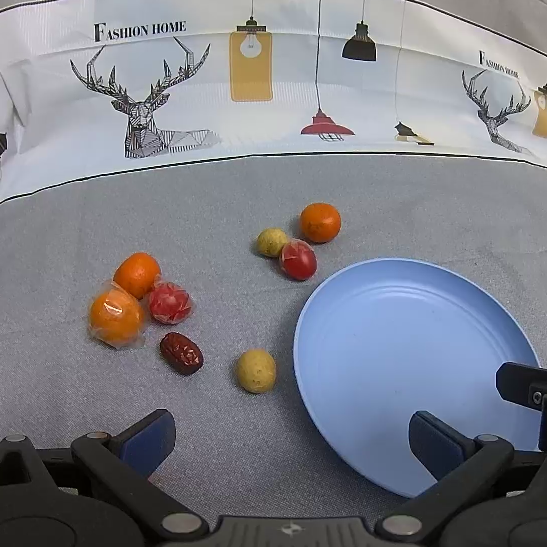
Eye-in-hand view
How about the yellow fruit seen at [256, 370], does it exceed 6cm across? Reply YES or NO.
NO.
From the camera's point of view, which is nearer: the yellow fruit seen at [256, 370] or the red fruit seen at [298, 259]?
The yellow fruit.
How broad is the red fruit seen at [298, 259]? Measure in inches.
Roughly 1.3in.
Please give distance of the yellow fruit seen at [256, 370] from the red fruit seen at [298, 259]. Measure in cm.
Roughly 11.0cm.
